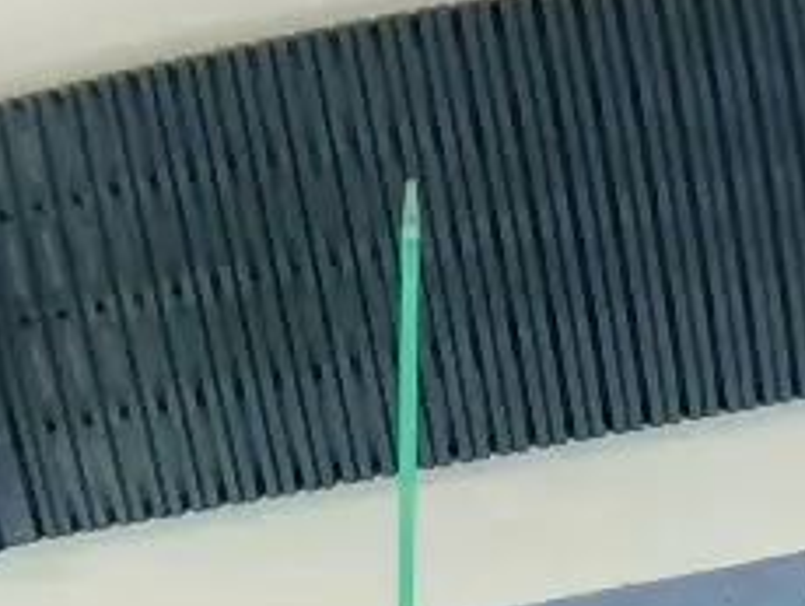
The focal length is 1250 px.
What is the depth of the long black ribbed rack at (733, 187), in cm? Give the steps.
True span ≈ 17.6 cm
Edges: (404, 16), (486, 457)
Span in pixels = √((486 - 404)² + (457 - 16)²) = 449 px
Depth = focal length × true span / span in pixels = 1250 × 17.6 / 449 = 49.0 cm
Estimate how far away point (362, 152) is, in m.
0.472
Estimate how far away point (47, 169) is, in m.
0.475
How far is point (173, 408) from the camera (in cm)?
49.6
